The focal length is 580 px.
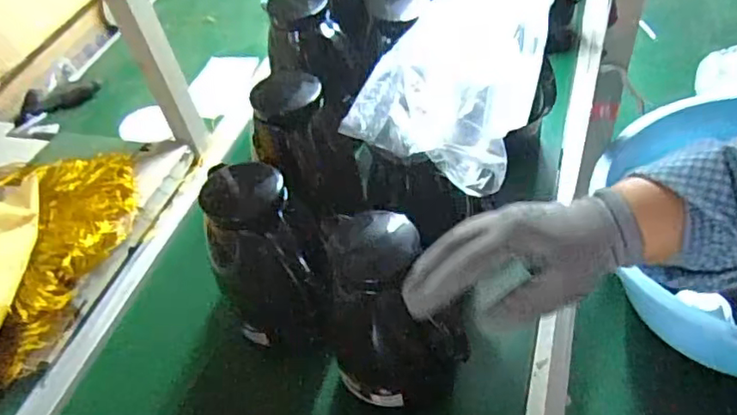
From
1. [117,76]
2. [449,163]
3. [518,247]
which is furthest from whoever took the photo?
[117,76]

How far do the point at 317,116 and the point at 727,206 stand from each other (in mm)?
455

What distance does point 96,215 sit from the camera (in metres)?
0.790

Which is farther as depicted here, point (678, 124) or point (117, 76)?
point (117, 76)

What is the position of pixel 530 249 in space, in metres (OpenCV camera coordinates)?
(0.108, 0.028, 0.375)

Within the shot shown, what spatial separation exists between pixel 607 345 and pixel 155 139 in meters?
0.715

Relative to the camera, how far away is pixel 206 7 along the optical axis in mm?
1282

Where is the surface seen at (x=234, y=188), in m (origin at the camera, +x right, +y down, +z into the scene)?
(-0.126, -0.015, 0.590)

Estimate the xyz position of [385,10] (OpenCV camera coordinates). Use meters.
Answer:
(0.028, -0.255, 0.804)

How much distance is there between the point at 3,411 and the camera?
674 mm

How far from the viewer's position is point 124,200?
2.667 ft

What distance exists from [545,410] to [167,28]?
40.05 inches

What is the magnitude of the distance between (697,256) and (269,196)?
38.7cm

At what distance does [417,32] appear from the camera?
70.7 centimetres

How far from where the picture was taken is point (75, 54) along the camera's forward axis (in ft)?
3.858

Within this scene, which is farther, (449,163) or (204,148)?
(204,148)

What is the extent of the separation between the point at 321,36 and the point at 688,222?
1.825 feet

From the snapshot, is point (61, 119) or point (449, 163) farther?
point (61, 119)

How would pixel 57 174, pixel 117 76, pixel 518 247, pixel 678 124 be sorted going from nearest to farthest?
pixel 518 247 < pixel 678 124 < pixel 57 174 < pixel 117 76

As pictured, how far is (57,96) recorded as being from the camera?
3.560ft

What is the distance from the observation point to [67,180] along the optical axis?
2.747ft

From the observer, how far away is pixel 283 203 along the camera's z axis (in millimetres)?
592

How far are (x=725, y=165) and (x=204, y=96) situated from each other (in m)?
0.844
